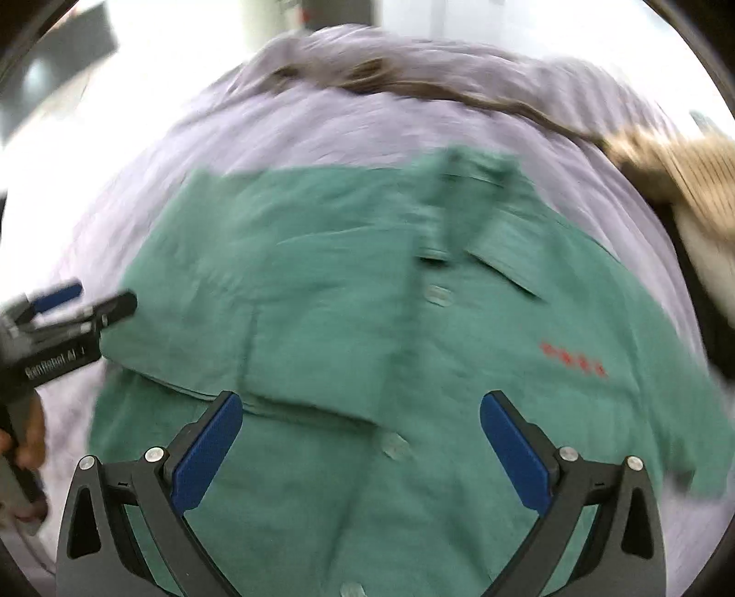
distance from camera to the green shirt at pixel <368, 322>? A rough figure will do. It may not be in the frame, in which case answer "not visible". 181 millimetres
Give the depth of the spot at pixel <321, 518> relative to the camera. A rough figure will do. 130 millimetres
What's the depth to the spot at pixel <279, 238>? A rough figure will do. 208 millimetres
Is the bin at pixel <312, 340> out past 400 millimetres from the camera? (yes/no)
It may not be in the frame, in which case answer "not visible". not visible
